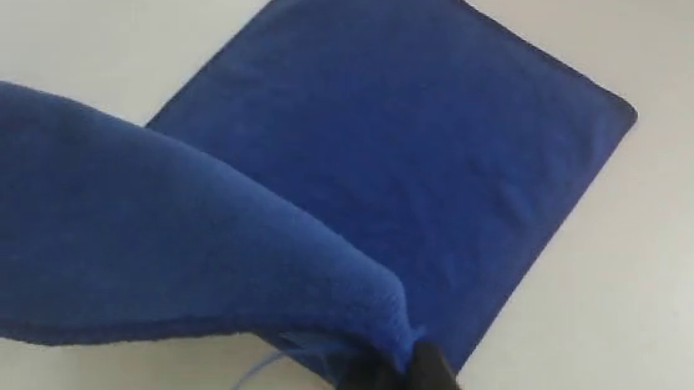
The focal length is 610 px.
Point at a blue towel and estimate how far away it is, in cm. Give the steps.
Pixel: (369, 99)
Endpoints: (259, 12), (547, 241)
Size in the image = √((547 - 259)² + (241 - 12)²) = 368 px
Actual size ≈ 29.1 cm
Distance from the camera = focal length × actual size / size in the image = 610 × 29.1 / 368 = 48.2 cm
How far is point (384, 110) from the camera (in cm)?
47.2
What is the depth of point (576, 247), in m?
0.456
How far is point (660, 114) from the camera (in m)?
0.492
